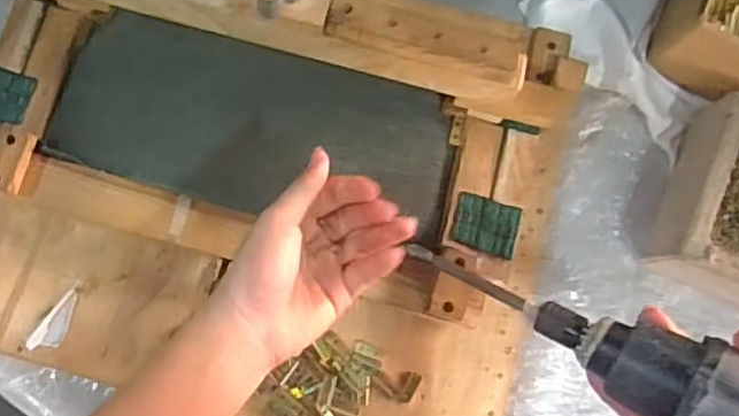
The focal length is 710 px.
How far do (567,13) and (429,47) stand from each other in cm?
22.6

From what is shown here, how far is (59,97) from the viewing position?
2.038 ft

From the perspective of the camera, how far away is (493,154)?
0.661 m

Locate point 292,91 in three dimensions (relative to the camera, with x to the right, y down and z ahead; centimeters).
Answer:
(-7.0, -10.5, 63.3)

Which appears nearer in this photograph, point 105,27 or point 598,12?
point 105,27

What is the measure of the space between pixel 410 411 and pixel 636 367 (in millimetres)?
341

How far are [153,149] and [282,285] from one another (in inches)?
9.47

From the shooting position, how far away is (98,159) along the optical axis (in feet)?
2.007

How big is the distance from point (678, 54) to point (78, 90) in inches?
21.71

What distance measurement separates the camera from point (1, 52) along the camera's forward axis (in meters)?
0.620

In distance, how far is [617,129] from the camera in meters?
0.731

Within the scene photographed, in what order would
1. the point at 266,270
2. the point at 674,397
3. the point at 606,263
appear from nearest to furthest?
the point at 674,397, the point at 266,270, the point at 606,263

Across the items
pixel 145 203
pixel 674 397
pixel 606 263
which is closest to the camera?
pixel 674 397

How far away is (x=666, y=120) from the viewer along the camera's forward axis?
73.4 cm

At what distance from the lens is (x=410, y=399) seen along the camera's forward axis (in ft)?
2.144

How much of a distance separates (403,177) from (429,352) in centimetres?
16.4

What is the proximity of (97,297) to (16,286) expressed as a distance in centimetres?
7.5

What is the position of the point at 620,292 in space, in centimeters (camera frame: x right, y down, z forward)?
(23.6, 8.1, 70.6)

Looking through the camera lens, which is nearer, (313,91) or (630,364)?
(630,364)

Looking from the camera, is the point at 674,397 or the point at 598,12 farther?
the point at 598,12

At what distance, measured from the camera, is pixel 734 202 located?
2.324 feet

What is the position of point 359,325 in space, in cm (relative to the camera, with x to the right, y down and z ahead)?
(-1.1, 11.0, 66.4)

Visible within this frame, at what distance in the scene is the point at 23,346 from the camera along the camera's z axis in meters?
0.626
